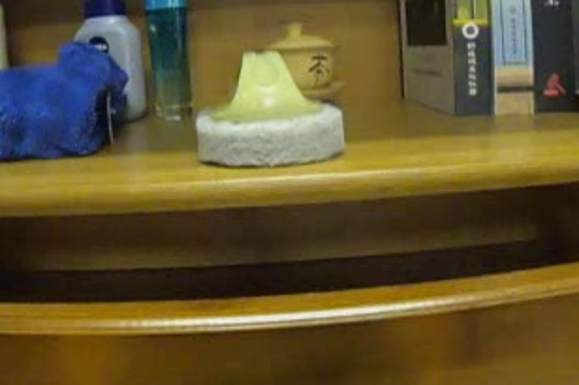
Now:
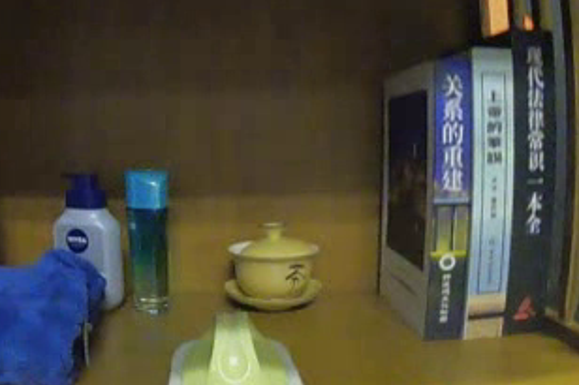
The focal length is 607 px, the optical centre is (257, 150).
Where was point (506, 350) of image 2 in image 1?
[540, 120]
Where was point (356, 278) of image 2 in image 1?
[379, 85]
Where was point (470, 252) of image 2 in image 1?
[492, 21]
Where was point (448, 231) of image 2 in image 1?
[467, 0]
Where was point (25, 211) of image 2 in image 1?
[44, 39]
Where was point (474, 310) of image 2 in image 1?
[503, 82]
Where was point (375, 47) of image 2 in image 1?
out of view
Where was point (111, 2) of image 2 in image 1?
out of view
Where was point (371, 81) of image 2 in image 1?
out of view
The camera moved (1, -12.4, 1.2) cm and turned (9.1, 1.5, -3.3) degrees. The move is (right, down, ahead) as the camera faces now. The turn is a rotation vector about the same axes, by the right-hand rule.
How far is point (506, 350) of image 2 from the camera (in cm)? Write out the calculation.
In image 1: (540, 120)
Lens distortion: too large to triangulate
Depth by eye: about 41.8 cm
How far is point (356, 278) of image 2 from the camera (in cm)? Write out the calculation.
In image 1: (379, 85)
Lens distortion: too large to triangulate
Depth by eye: about 63.9 cm
